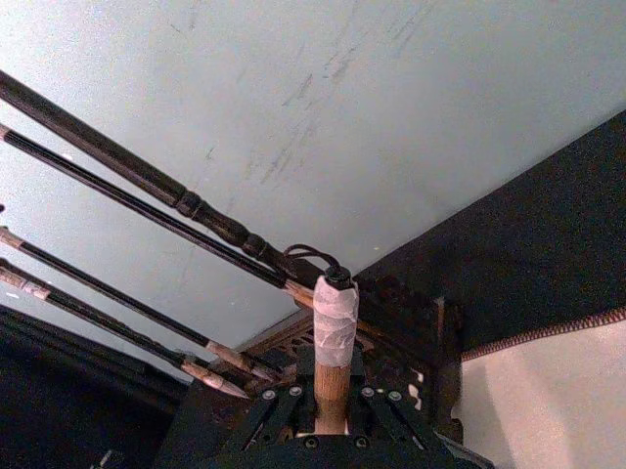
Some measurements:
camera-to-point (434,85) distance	0.28 meters
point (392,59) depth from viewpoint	0.28 meters
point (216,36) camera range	0.30 meters
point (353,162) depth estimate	0.36 meters
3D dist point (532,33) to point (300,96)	0.17 meters
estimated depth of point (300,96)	0.32 meters
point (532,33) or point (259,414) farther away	point (532,33)
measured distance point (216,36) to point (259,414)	0.28 meters
